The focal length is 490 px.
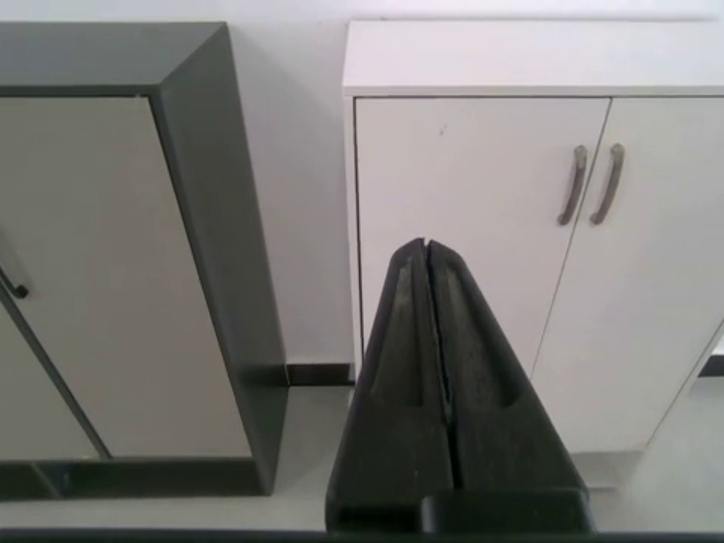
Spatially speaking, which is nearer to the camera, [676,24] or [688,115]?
[688,115]

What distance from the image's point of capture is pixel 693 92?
424mm

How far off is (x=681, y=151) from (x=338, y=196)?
18.71 inches

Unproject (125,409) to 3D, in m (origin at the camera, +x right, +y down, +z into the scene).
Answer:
(-0.337, 0.198, 0.714)

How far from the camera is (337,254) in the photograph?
2.816ft

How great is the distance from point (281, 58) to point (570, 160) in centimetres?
40.7

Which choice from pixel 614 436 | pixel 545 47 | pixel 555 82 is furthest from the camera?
pixel 614 436

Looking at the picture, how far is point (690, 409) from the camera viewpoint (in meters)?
0.968

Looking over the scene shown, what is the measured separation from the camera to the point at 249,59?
666mm

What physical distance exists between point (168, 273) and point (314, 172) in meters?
0.295

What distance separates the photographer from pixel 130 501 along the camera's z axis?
0.881 meters

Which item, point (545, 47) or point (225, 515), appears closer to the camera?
point (545, 47)

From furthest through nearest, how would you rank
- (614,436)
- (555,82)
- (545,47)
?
(614,436) → (545,47) → (555,82)

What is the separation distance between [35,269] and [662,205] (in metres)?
0.682

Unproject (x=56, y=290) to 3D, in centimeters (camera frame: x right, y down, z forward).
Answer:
(-34.8, 2.2, 57.6)

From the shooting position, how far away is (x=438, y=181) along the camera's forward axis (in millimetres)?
484

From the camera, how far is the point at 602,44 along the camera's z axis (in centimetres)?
52.3

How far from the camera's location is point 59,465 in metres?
0.849

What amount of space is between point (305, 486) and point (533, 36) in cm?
80.1

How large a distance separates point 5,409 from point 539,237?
761 millimetres

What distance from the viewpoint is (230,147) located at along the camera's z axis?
2.119 feet

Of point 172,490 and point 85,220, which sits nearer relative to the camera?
point 85,220

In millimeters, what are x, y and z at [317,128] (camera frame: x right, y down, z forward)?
(-63, -207, 723)
